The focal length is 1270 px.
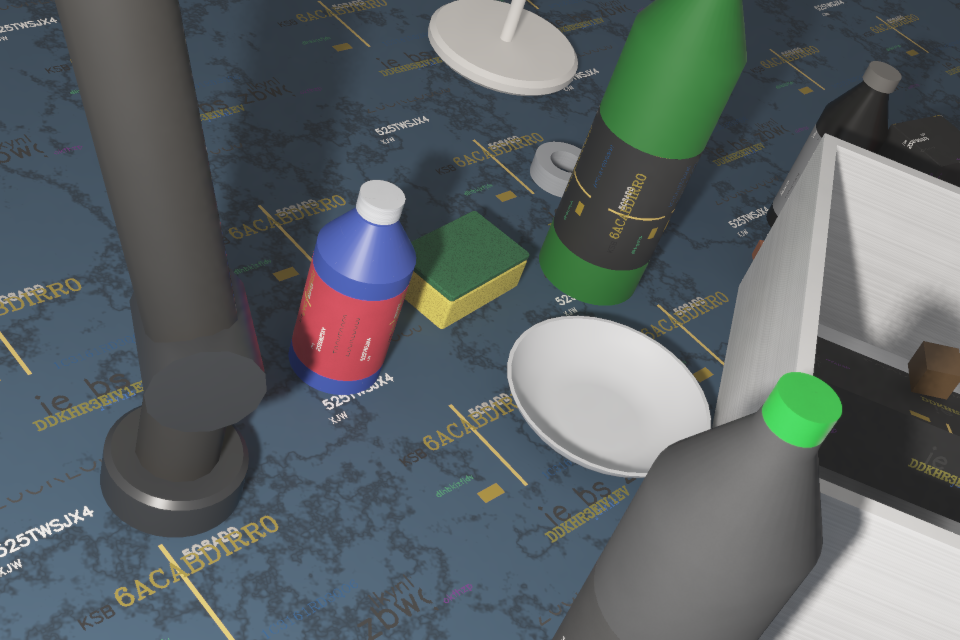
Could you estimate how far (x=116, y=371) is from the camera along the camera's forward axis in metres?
0.86

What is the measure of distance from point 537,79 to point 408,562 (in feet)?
1.97

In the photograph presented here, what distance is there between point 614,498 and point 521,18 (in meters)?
0.62

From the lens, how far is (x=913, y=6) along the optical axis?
1.70 meters

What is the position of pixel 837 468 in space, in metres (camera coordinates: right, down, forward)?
(0.265, 0.110, 0.938)

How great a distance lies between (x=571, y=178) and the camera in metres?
1.02

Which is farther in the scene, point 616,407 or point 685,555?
point 616,407

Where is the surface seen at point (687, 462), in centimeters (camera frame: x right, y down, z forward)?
(9.5, 6.5, 58.2)

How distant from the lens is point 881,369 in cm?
98.5

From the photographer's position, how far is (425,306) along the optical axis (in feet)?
3.21

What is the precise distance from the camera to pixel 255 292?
3.124 feet

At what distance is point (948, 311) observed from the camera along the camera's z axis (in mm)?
1075

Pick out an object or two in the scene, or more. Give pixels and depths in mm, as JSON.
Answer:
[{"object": "sponge", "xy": [463, 268], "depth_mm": 982}]

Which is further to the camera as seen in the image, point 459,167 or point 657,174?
point 459,167

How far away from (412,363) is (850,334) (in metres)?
0.41

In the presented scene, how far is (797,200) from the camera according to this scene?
101.7cm

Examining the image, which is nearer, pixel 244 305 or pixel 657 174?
pixel 244 305

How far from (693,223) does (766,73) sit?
34.5 centimetres
